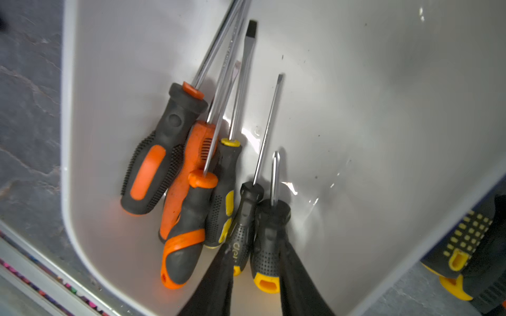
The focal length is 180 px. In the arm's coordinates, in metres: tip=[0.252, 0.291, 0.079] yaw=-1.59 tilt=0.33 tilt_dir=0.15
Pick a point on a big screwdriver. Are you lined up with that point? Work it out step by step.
Big screwdriver: pixel (241, 233)
Going straight down, the gripper lands at: (257, 220)
Offset right in the picture ≈ -0.012 m
Offset up in the picture ≈ -0.012 m
Picture right, in the arm's axes = (cos(yaw), sin(yaw)) = (cos(-1.59), sin(-1.59)) = (-0.019, -1.000)
Picture up, in the arm's axes = (-sin(yaw), cos(yaw)) = (1.000, -0.019)
Move = offset right × picture right + offset up × picture up = -0.012 × (-0.019, -1.000) + (-0.012) × (1.000, -0.019) = (-0.012, 0.012) m
Goal = tip + move = (0.252, 0.291) + (-0.012, 0.012) = (0.240, 0.303) m
Distance to move = √((-0.012)² + 0.012²) = 0.017 m
Lined up (within 0.02 m)? 0.017 < 0.02, so yes
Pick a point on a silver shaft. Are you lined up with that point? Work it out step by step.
Silver shaft: pixel (280, 76)
Going straight down, the gripper lands at: (257, 220)
Offset right in the picture ≈ 0.015 m
Offset up in the picture ≈ 0.096 m
Picture right, in the arm's axes = (cos(yaw), sin(yaw)) = (cos(-1.59), sin(-1.59)) = (-0.019, -1.000)
Picture up, in the arm's axes = (-sin(yaw), cos(yaw)) = (1.000, -0.019)
Move = offset right × picture right + offset up × picture up = 0.015 × (-0.019, -1.000) + 0.096 × (1.000, -0.019) = (0.096, -0.017) m
Goal = tip + move = (0.252, 0.291) + (0.096, -0.017) = (0.348, 0.274) m
Distance to move = √(0.096² + (-0.017)²) = 0.097 m
Lined up (within 0.02 m)? 0.097 ≥ 0.02, so no
